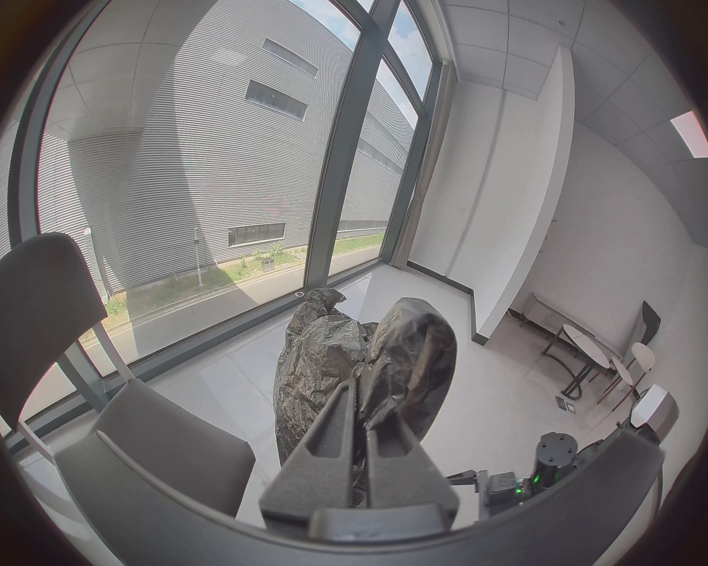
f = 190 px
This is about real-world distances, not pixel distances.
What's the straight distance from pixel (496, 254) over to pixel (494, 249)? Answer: 0.27 m
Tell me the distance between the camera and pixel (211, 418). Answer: 0.56 m
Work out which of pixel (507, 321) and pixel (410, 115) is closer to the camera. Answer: Pixel (410, 115)
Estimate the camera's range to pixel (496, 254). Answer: 1.95 m
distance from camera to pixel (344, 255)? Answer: 1.83 m
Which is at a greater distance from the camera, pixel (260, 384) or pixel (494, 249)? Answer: Pixel (494, 249)
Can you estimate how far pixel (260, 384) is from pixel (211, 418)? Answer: 0.28 m
